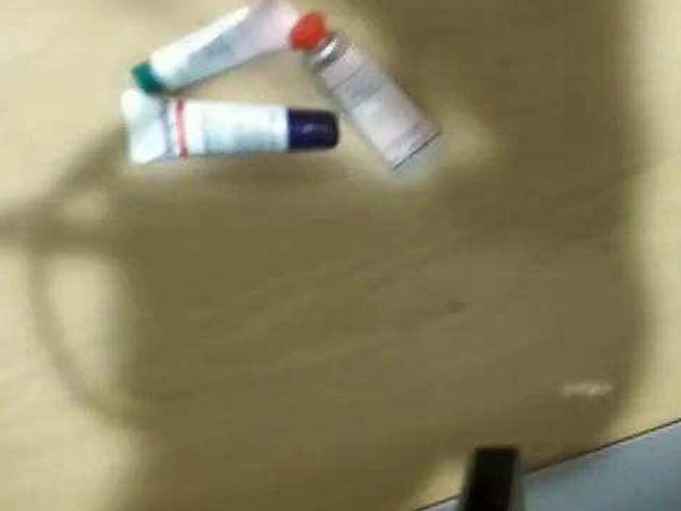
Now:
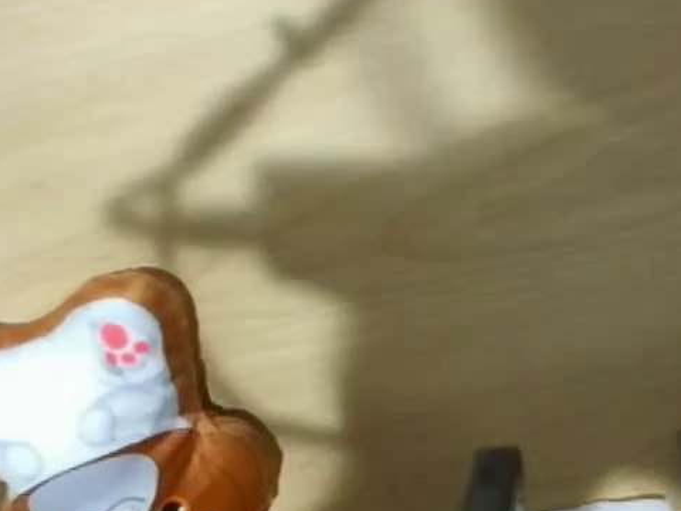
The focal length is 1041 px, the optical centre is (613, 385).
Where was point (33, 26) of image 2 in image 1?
out of view
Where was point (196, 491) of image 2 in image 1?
out of view
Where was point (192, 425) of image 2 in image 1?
out of view
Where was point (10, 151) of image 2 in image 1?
out of view
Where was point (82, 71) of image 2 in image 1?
out of view
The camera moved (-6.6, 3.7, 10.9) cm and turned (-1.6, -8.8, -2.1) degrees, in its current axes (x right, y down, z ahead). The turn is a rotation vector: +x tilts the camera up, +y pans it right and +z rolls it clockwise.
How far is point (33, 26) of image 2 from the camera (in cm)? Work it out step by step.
In image 1: out of view, so can't triangulate
Depth ≈ 35.2 cm
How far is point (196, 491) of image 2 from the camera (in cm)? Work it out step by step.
In image 1: out of view, so can't triangulate
Depth ≈ 40.6 cm
